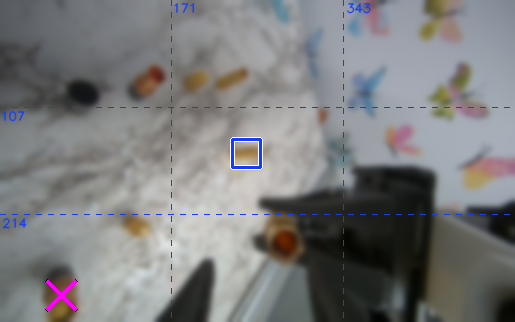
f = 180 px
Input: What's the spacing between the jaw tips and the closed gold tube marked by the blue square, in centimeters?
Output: 21.7 cm
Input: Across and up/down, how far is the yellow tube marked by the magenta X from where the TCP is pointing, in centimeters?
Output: 15.4 cm left, 5.9 cm down
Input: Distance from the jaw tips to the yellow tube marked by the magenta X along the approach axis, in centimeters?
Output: 1.9 cm
